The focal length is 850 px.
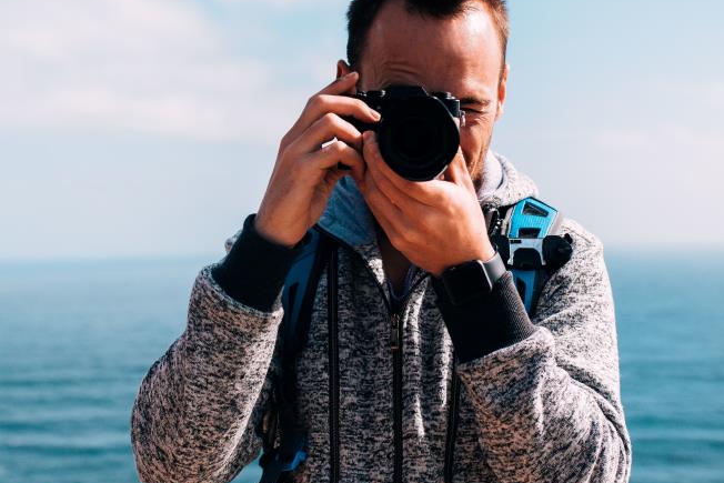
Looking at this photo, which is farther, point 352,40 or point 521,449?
point 352,40

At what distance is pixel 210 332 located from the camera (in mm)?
1439

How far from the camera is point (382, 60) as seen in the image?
1.65 m

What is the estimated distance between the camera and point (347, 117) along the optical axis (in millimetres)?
1544

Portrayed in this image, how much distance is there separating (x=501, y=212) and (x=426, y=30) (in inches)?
15.5

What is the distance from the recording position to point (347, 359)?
5.34ft

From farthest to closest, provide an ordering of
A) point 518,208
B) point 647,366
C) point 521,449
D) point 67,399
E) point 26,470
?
point 647,366, point 67,399, point 26,470, point 518,208, point 521,449

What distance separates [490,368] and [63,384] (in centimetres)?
7062

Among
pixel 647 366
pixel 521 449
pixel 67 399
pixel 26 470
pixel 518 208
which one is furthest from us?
pixel 647 366

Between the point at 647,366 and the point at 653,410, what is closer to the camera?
the point at 653,410

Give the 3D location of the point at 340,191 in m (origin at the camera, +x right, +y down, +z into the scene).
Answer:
(-0.05, -0.11, 1.78)

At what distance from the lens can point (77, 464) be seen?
47.1 metres

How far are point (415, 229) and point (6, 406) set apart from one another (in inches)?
2594

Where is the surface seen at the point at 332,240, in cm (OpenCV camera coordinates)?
(-6, 0, 170)

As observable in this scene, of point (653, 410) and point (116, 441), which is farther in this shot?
point (653, 410)

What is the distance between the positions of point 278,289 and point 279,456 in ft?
1.11

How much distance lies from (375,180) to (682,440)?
58484 millimetres

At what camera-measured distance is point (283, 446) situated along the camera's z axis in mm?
1593

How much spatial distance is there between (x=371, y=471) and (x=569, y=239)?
57 cm

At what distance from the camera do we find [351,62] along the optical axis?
1773 mm

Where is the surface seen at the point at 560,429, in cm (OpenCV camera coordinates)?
(32, 30, 142)

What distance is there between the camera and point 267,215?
145cm

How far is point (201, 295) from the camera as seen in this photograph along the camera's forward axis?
1.45 meters
